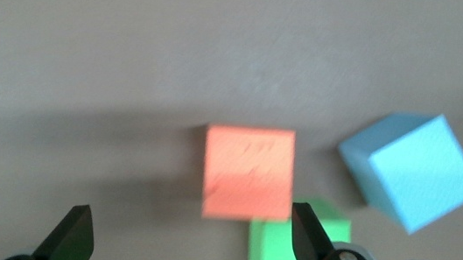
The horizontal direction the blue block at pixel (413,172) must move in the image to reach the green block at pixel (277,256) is left.
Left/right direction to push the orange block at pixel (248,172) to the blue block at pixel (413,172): right.
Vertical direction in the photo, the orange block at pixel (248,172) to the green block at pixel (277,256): down.
